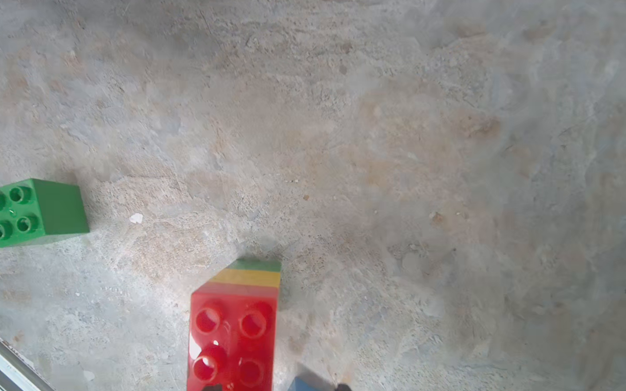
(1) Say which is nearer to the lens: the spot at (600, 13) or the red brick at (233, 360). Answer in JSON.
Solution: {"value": "red brick at (233, 360)"}
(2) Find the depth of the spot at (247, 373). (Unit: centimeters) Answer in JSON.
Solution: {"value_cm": 10.9}
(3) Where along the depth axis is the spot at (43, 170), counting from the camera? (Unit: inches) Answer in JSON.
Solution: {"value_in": 7.6}
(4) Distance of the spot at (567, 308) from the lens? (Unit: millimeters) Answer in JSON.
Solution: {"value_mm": 213}
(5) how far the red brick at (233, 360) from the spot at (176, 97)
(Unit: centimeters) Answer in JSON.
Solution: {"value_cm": 16.7}
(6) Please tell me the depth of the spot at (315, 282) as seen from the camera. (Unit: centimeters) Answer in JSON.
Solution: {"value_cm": 20.1}
